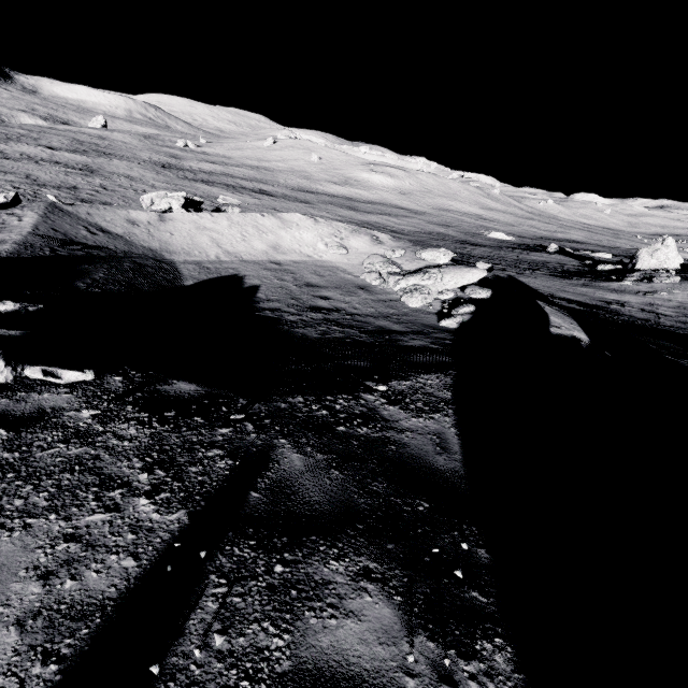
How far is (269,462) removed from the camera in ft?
11.0

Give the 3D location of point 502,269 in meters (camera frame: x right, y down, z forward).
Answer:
(13.99, -6.59, 30.34)

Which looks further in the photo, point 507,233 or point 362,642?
point 507,233

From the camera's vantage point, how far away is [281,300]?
9.75m

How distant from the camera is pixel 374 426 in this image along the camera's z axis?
427 cm

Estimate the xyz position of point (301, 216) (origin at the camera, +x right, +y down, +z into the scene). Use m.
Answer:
(-2.11, -6.32, 17.08)

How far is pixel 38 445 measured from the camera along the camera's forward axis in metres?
3.31

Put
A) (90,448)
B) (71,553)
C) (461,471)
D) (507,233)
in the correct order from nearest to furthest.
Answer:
(71,553) → (90,448) → (461,471) → (507,233)

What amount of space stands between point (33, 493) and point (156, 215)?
14.1 meters

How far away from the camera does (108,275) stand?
8672 mm

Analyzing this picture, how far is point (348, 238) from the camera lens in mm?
16203

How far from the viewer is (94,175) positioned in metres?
49.0

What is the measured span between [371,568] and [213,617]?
106cm

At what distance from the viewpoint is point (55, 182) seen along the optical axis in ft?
135

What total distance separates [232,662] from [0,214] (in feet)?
52.2

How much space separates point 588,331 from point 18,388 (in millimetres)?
13369

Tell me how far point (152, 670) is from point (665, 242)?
4453 centimetres

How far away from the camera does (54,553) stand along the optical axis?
2389 mm

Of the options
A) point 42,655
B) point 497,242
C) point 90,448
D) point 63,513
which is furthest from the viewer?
point 497,242

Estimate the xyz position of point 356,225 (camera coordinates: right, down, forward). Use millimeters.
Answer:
(1875, -18021, 52188)

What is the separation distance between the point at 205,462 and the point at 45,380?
8.46 feet

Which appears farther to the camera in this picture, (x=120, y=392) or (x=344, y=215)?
(x=344, y=215)

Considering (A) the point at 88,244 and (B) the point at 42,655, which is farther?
(A) the point at 88,244
